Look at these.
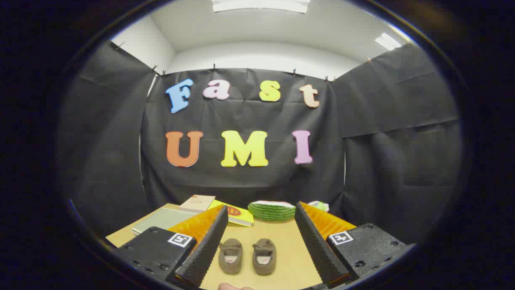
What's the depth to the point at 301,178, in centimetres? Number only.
102.2
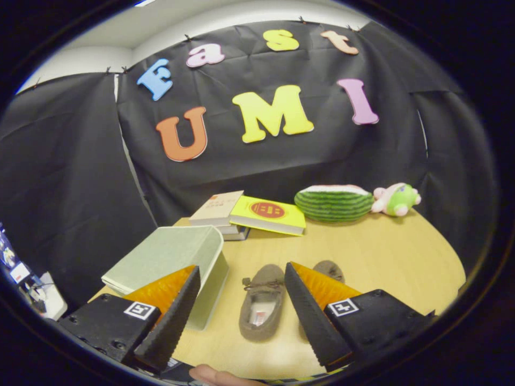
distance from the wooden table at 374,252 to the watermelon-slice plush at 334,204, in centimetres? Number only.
24.1
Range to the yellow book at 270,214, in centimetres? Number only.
60.4
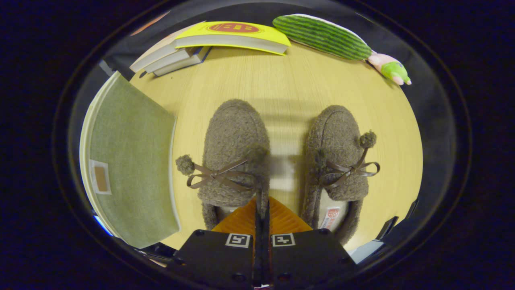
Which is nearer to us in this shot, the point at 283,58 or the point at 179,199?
point at 179,199
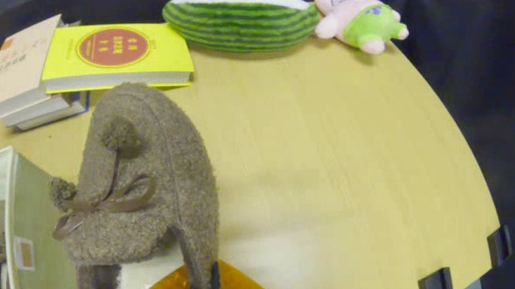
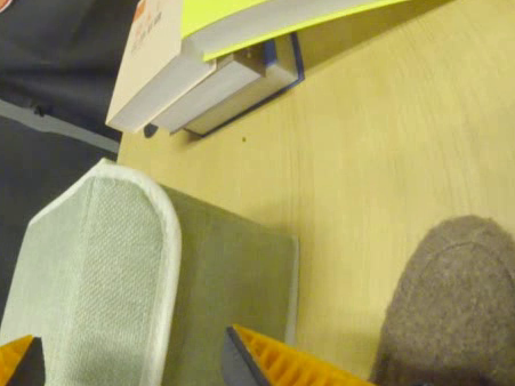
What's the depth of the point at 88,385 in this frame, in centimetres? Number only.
12.9
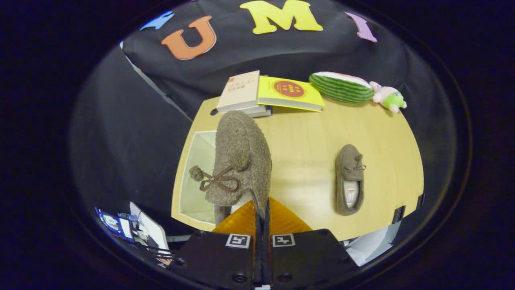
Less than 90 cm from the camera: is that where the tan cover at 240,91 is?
yep
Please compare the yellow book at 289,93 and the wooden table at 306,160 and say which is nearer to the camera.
wooden table
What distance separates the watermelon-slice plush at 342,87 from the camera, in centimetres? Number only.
38.5
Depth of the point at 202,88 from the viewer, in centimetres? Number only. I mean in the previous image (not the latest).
34.4
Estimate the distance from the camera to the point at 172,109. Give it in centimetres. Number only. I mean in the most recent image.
77.0
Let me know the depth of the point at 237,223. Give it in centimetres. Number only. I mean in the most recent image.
8.5
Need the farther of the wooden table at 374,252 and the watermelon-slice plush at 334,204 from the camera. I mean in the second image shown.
watermelon-slice plush
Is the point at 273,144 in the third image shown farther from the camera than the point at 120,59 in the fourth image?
nope
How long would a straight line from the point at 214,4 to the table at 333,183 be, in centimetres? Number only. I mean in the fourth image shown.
39.2
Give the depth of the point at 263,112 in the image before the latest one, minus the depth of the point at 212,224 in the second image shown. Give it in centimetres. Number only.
-20.3
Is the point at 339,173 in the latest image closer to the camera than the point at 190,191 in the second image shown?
yep
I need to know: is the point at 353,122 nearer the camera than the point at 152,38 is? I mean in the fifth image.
yep
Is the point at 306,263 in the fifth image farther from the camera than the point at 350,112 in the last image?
nope
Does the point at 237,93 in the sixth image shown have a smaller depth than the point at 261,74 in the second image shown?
yep
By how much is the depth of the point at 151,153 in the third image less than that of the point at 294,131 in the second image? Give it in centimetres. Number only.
63.4
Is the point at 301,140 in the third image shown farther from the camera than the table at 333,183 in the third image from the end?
nope
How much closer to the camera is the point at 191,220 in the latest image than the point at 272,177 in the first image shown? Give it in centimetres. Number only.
63.4
